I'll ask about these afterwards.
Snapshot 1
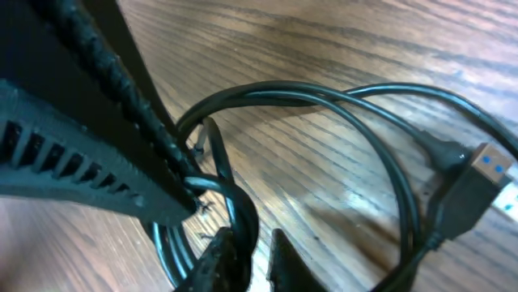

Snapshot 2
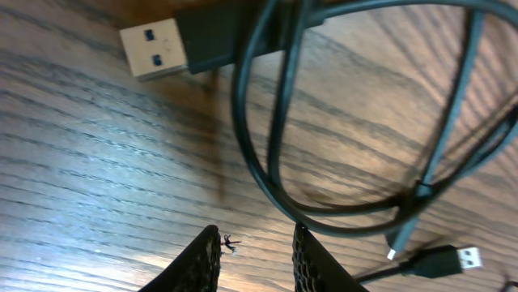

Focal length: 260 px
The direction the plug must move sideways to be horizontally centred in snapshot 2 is right.
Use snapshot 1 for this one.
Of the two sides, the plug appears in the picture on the right.
